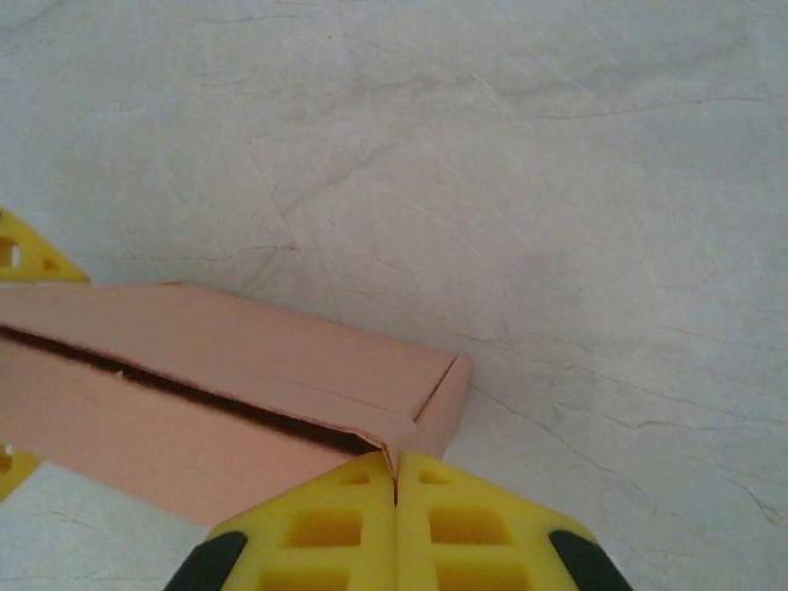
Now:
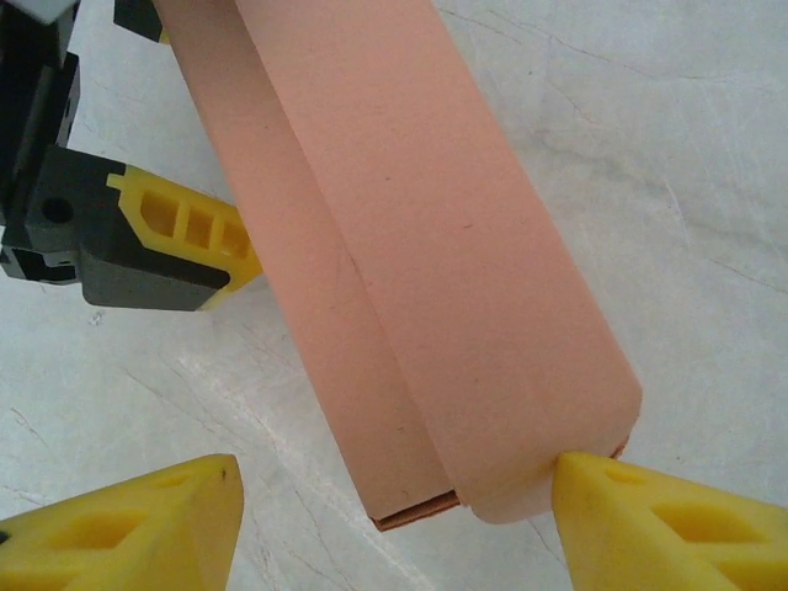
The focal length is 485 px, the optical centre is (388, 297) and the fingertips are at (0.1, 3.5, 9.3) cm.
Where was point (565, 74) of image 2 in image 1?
[357, 24]
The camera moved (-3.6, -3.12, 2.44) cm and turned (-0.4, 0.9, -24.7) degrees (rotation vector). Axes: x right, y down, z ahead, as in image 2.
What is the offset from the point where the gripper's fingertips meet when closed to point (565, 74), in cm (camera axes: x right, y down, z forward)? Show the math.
Same point in image 1: (357, 24)
Lens distortion: small
Without the rotation = (357, 24) rotated by (0.4, -0.9, 24.7) degrees = (468, 30)
Parallax in x = 468 − 565 = -97 px
Pixels from centre = 468 − 388 = 80 px
Depth = (focal length × move right − pixels from centre × move ahead) ÷ parallax = (485 × (-3.6) − 80 × 2.44) ÷ (-97) = (-1746 − 195.2) ÷ (-97) = -1941.2 ÷ (-97) = 20.0 cm
Right of the camera = (x − centre x) × depth ÷ focal length = (565 − 388) × 20.0 ÷ 485 = 7.3 cm
Down from the camera = (y − centre y) × depth ÷ focal length = (74 − 297) × 20.0 ÷ 485 = -9.2 cm
Offset = (right, down, depth) − fingertips = (7.3, -9.2, 20.0) − (0.1, 3.5, 9.3) = (7.2, -12.7, 10.7) cm
If I closed now, would that point be between the fingertips? no
